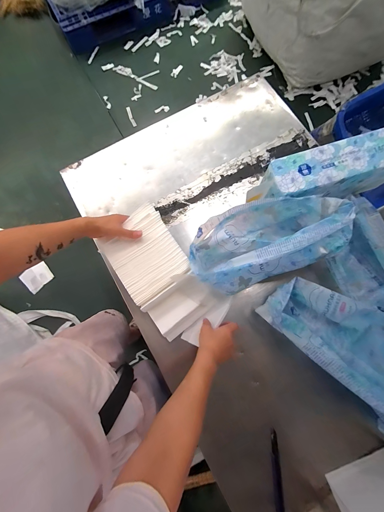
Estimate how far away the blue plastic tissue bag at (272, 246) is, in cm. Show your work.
Endpoints: (190, 267), (354, 204)
Real size ~ 39.2 cm
Size in the image = sqrt((354 - 190)**2 + (267 - 204)**2) = 176 px
Focal length ~ 230 px
Distance from the camera = focal length * real size / size in the image = 230 * 39.2 / 176 = 51.2 cm
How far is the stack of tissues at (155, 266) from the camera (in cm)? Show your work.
Endpoints: (128, 218), (218, 327)
Real size ~ 34.5 cm
Size in the image = sqrt((218 - 128)**2 + (327 - 218)**2) = 141 px
Distance from the camera = focal length * real size / size in the image = 230 * 34.5 / 141 = 56.3 cm
